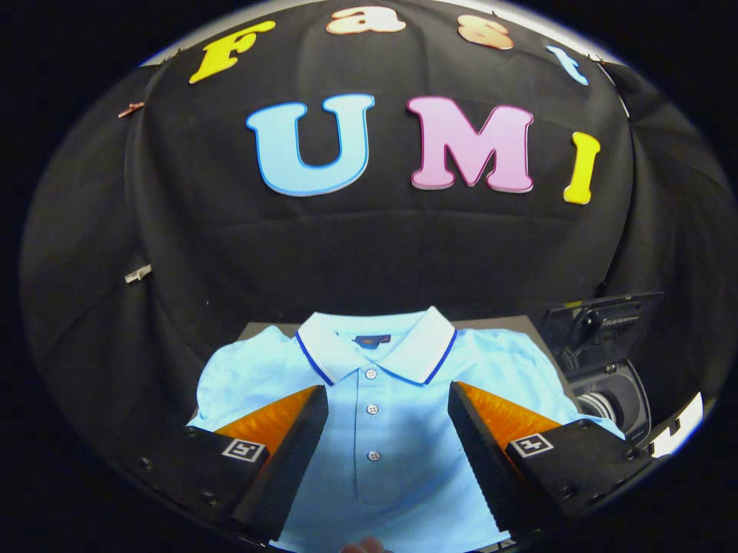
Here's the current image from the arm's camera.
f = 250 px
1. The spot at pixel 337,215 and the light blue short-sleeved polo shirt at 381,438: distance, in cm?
Around 60.1 cm
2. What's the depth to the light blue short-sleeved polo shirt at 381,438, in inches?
Around 5.7 in
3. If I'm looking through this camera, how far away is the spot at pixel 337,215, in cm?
Around 64.6 cm
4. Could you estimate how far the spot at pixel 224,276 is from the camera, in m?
Around 0.736 m
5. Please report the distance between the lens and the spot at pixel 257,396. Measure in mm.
Around 180 mm
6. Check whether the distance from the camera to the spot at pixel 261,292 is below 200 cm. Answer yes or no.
Yes
